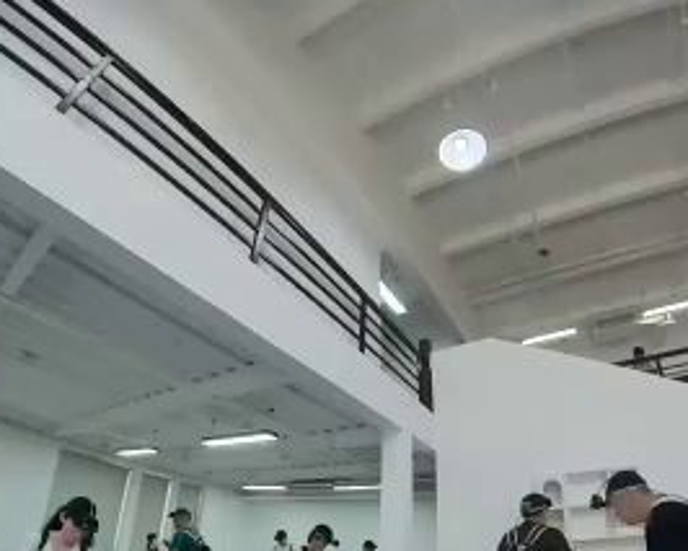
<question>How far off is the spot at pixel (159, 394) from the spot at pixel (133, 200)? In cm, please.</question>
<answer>~283.4 cm.</answer>
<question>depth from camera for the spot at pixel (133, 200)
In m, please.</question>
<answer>~1.998 m.</answer>
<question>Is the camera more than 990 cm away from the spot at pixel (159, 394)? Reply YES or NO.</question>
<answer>NO.</answer>
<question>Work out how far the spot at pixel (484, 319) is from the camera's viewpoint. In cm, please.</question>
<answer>~935.2 cm.</answer>
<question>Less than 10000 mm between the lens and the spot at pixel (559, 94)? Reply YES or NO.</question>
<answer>YES.</answer>
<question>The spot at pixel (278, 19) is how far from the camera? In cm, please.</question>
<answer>~466.3 cm.</answer>
